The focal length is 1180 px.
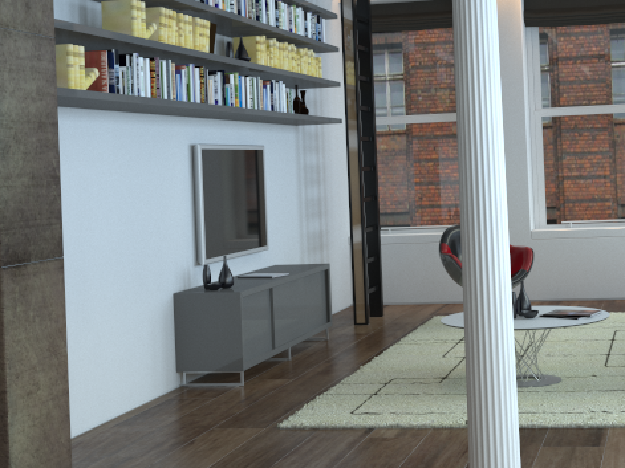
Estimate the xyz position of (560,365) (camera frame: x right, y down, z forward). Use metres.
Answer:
(1.60, 0.85, 7.55)

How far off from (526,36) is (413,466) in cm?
690

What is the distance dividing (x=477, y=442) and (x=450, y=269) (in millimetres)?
5299

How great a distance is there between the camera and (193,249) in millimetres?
8016

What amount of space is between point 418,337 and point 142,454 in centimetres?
359

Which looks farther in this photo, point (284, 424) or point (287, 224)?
point (287, 224)

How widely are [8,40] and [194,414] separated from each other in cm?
259

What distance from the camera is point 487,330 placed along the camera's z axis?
4.19m

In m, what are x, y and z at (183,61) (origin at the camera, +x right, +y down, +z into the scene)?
(-0.79, -1.07, 7.38)

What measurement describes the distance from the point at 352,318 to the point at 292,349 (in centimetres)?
169

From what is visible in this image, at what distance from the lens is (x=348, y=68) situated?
10.1 m

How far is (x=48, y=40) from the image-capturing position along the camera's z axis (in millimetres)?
5459

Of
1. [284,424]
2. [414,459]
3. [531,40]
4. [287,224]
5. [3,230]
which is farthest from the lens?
[531,40]

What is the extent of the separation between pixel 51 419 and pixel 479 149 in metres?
2.43

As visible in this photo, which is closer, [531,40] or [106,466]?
[106,466]

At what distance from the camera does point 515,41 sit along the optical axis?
36.3 feet

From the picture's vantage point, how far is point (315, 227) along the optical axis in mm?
10648

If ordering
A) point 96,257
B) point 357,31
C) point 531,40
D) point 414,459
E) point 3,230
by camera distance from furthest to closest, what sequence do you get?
point 531,40 > point 357,31 > point 96,257 > point 414,459 > point 3,230

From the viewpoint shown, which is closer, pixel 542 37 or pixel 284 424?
pixel 284 424

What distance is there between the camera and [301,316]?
28.9 ft

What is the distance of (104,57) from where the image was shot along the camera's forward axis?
608 centimetres

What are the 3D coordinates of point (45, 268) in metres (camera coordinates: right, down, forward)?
(-1.17, 0.15, 5.42)

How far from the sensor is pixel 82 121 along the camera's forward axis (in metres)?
6.61
